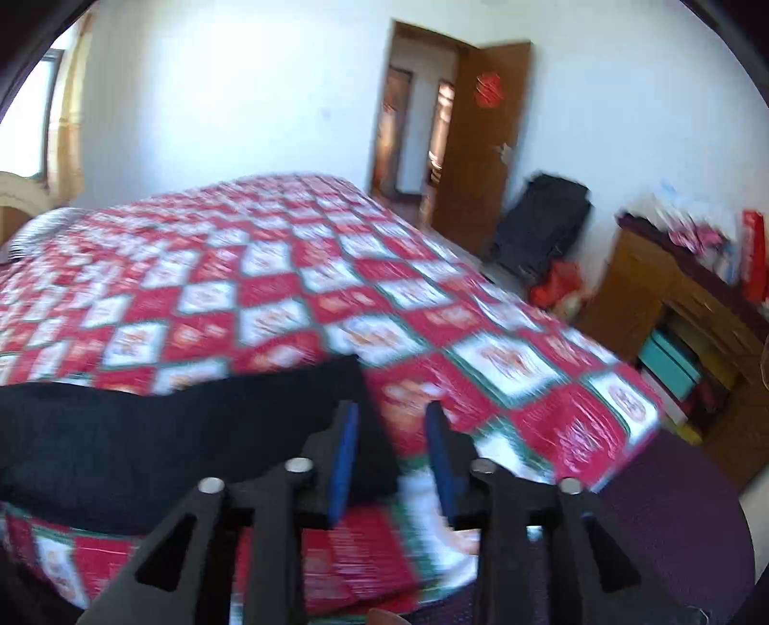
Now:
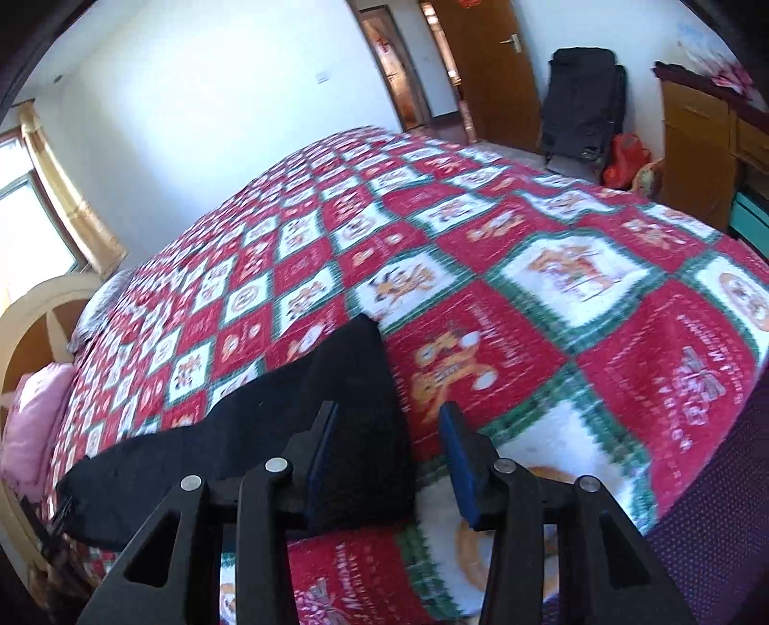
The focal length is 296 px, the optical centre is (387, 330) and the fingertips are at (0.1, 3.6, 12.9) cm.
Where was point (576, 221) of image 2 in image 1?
[513, 331]
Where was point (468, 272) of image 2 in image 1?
[429, 345]
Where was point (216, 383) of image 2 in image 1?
[166, 365]
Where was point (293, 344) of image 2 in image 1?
[261, 357]
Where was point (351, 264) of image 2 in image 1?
[321, 307]
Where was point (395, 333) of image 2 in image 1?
[369, 372]
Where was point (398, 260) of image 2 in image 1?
[368, 318]
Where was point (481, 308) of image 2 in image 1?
[439, 371]
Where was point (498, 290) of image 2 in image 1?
[452, 362]
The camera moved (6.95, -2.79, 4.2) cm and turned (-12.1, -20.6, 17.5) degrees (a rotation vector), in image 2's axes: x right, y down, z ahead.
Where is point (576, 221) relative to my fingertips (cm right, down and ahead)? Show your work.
In image 1: (513, 331)
Lens distortion: too large to triangulate
Estimated depth ≈ 18.4 cm
Right of the camera ≈ 14.6 cm
Down from the camera ≈ -8.5 cm
Offset = (right, down, depth) - fingertips = (14.6, -8.5, 18.4) - (0.1, 3.6, 12.9) = (14.5, -12.1, 5.5) cm
If I closed now, would that point be between the fingertips? no
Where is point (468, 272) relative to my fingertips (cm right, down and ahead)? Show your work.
In image 1: (429, 345)
Lens distortion: small
With the camera's turn undone = (429, 345) rotated by (12.1, 20.6, -17.5) degrees = (542, 247)
Shift in x = 542 - 468 = 74 px
Pixels from centre = 542 - 387 = 155 px
Depth = (focal length * move right - pixels from centre * move ahead) / shift = (296 * 6.95 - 155 * 4.2) / 74 = (2057.2 - 651) / 74 = 1406.2 / 74 = 19.0 cm
Right of the camera ≈ 5.5 cm
Down from the camera ≈ -3.9 cm
Offset = (right, down, depth) - fingertips = (5.5, -3.9, 19.0) - (0.1, 3.6, 12.9) = (5.4, -7.5, 6.1) cm
If I closed now, would that point be between the fingertips? no
